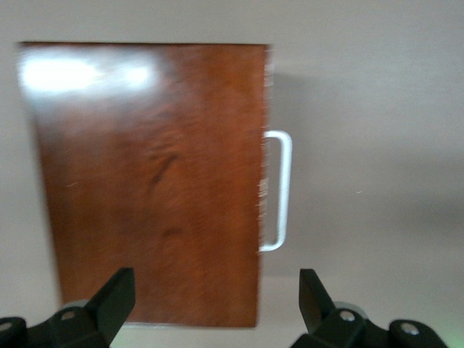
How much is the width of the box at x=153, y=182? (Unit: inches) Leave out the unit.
9.9
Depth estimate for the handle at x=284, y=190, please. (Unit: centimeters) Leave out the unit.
53.8
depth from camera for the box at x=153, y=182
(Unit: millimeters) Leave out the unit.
316
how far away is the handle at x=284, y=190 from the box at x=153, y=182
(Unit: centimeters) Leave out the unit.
29.1
